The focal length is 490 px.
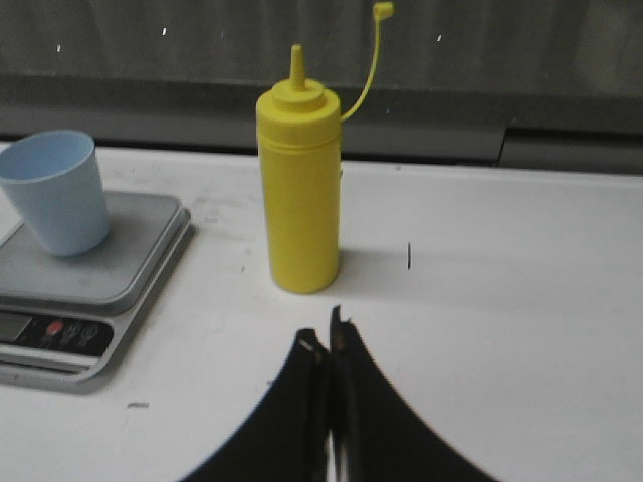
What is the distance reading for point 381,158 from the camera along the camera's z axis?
615mm

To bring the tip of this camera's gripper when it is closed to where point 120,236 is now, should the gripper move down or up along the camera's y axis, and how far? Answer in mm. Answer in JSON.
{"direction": "up", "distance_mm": 26}

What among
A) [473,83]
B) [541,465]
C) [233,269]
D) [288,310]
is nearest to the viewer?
[541,465]

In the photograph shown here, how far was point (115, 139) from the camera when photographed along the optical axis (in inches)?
25.55

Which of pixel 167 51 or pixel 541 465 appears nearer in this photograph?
pixel 541 465

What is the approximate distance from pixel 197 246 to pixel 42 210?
145 mm

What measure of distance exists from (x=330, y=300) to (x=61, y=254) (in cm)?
23.0

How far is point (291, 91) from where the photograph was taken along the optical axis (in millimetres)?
340

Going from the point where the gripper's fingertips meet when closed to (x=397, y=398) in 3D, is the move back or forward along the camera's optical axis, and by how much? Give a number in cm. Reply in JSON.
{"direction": "back", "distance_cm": 3.5}

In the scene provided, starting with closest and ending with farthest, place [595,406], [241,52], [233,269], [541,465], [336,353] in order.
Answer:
1. [336,353]
2. [541,465]
3. [595,406]
4. [233,269]
5. [241,52]

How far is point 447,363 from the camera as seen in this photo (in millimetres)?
375

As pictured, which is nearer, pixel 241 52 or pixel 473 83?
pixel 473 83

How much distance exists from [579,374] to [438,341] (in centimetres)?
10.1

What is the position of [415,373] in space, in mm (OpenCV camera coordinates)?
(72, 107, 369)

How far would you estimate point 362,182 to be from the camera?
576 mm

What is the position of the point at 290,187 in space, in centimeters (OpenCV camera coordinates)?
(-2.0, -3.1, 35.9)

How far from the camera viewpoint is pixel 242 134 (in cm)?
61.1

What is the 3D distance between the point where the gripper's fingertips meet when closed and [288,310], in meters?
0.307

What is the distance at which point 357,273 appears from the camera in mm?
456

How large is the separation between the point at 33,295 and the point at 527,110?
50.5cm

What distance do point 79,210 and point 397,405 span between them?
1.255ft

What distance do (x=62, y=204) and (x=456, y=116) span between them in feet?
1.324

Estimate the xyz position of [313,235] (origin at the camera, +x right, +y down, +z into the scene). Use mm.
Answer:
(-4, 5, 395)

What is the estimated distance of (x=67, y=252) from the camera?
41.9 centimetres

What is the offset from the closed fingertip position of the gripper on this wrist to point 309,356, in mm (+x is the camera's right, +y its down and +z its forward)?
(-5, -7, -21)

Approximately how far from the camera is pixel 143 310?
1.381 feet
